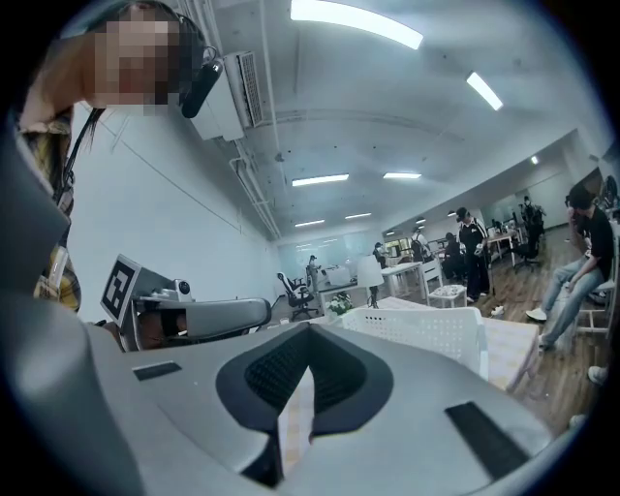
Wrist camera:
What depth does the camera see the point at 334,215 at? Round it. About 544 cm.
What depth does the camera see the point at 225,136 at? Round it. About 135 cm.
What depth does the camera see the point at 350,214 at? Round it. About 544 cm.
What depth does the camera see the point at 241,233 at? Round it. About 277 cm.
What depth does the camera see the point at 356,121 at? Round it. About 209 cm.
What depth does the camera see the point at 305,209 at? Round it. About 547 cm.
